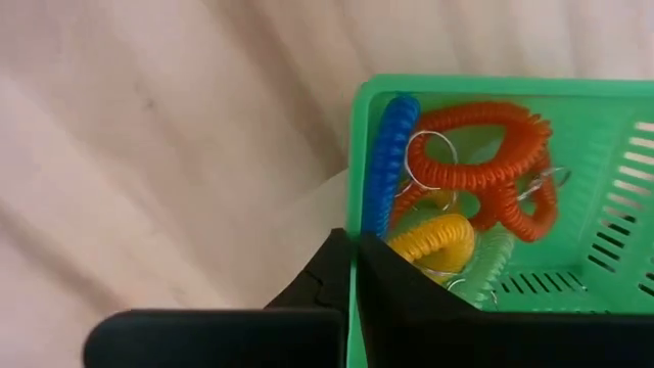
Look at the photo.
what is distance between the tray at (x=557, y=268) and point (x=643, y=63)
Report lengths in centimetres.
Approximately 10.7 centimetres.
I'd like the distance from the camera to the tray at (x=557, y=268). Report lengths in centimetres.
Depth: 17.7 centimetres.
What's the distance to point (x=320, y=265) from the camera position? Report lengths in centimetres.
It's about 7.8 centimetres away.
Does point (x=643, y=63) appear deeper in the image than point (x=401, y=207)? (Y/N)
Y.
